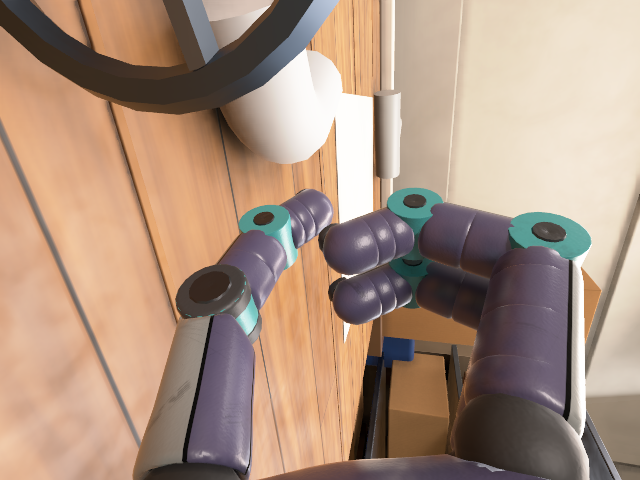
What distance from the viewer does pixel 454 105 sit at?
151.7 cm

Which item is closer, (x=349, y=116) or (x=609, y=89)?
(x=349, y=116)

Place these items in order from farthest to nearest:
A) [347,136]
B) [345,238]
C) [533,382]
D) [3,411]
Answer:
[347,136]
[3,411]
[345,238]
[533,382]

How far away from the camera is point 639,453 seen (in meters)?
2.042

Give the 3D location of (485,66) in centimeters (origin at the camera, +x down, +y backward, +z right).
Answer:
(-73.6, -146.4, 70.2)

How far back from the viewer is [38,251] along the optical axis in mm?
128

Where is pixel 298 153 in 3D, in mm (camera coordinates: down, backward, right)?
(-65, -259, -16)

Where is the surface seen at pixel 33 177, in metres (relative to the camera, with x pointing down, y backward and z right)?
(-0.023, -0.125, -0.104)

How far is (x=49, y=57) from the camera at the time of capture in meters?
0.094

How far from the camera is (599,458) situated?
3.969 ft

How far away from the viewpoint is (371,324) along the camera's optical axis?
131.8cm

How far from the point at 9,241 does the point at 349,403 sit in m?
0.867

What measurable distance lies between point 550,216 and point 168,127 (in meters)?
0.189

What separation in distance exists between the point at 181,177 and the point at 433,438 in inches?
65.43

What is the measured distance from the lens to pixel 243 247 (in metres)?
0.092

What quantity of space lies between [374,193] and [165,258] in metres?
1.090

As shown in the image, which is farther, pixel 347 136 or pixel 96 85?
pixel 347 136

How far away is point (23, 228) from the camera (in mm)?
123

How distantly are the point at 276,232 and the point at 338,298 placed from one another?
2.5 centimetres

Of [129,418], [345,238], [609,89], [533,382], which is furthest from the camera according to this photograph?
[609,89]

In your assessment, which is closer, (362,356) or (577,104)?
(362,356)

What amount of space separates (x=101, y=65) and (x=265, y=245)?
0.065m

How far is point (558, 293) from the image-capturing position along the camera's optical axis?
0.058 meters
